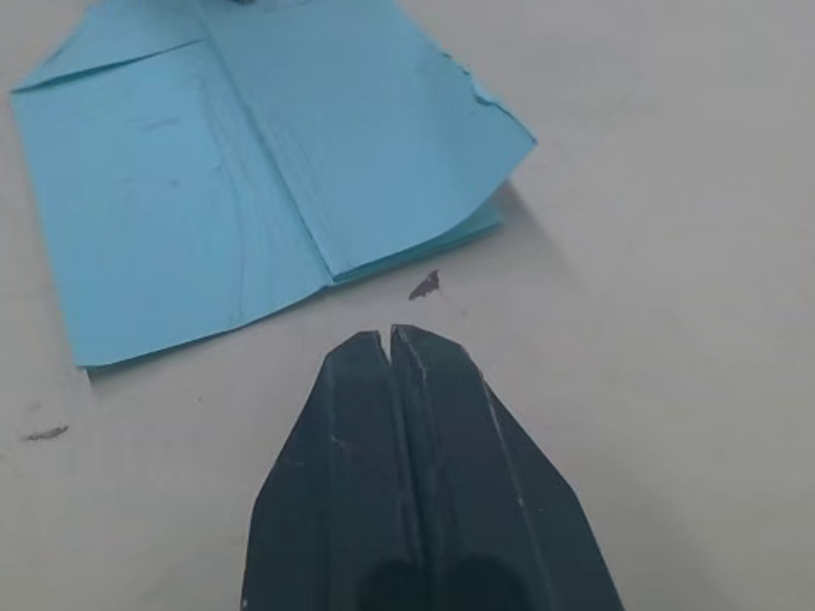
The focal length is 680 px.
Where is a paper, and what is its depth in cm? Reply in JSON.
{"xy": [237, 161], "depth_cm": 13.6}
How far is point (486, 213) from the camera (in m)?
0.129
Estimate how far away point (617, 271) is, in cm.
12.5
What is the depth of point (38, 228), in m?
0.130
